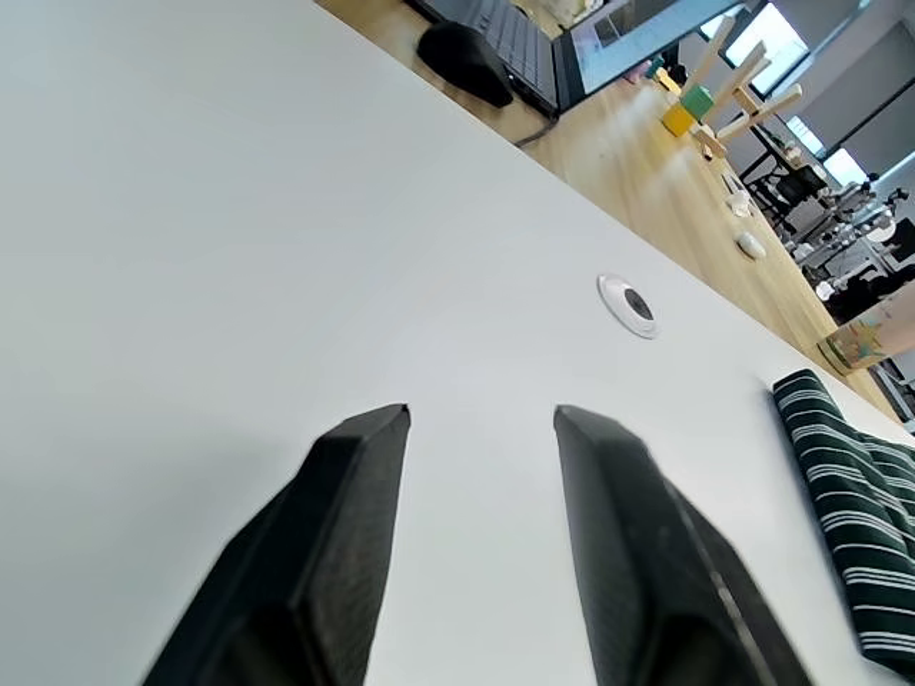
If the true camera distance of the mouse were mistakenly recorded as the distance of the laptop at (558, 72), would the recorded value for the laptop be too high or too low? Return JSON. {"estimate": "too low"}
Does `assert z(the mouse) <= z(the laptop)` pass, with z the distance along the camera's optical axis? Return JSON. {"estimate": "yes"}
